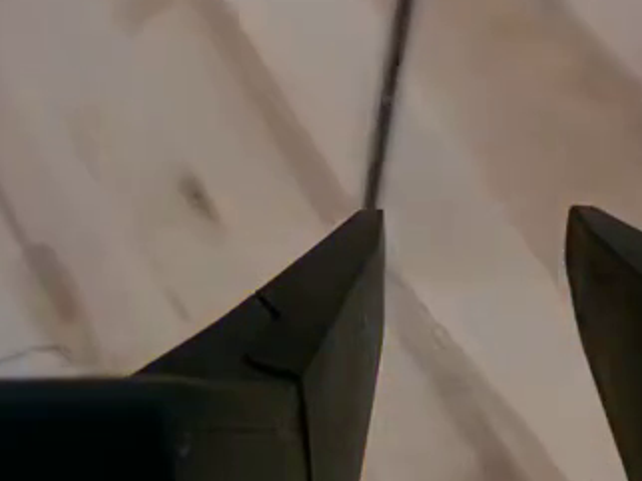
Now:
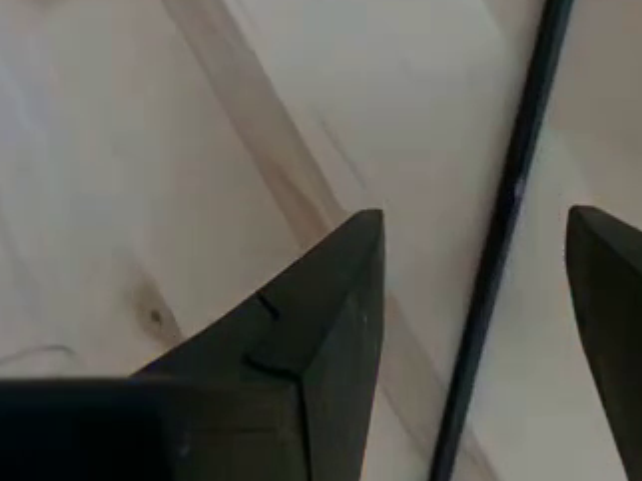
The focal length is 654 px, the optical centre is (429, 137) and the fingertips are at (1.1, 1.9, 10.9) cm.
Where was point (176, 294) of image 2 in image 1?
[209, 182]
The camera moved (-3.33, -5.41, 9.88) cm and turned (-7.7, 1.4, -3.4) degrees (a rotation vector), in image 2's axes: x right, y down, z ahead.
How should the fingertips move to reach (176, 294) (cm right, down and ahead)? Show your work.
Same point in image 1: (209, 182)
Lens distortion: small
Without the rotation = (209, 182) rotated by (7.7, -1.4, 3.4) degrees = (191, 80)
Disparity in y = 80 - 294 = -214 px
Pixels from centre = 80 - 137 = -57 px
Depth = (focal length * move down - pixels from centre * move ahead) / disparity = (654 * (-5.41) - (-57) * 9.88) / (-214) = (-3538.14 - (-563.16)) / (-214) = -2974.98 / (-214) = 13.9 cm
Right of the camera = (x - centre x) * depth / focal length = (176 - 429) * 13.9 / 654 = -5.4 cm
Down from the camera = (y - centre y) * depth / focal length = (294 - 137) * 13.9 / 654 = 3.3 cm
From the fingertips = (right, down, depth) - fingertips = (-5.4, 3.3, 13.9) - (1.1, 1.9, 10.9) = (-6.5, 1.4, 3.0) cm
Between the fingers? no
